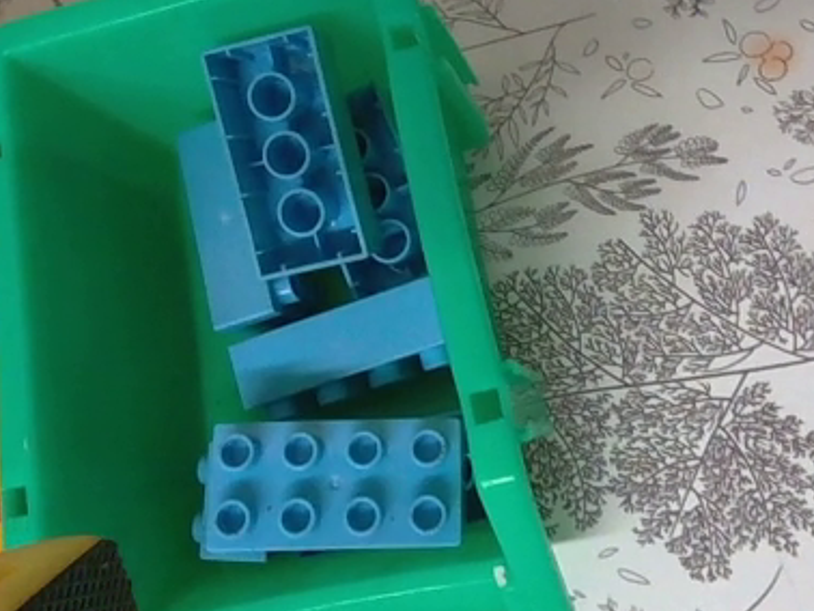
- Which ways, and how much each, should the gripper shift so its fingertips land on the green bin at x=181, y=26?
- 91 millimetres left, 32 millimetres up, 155 millimetres forward
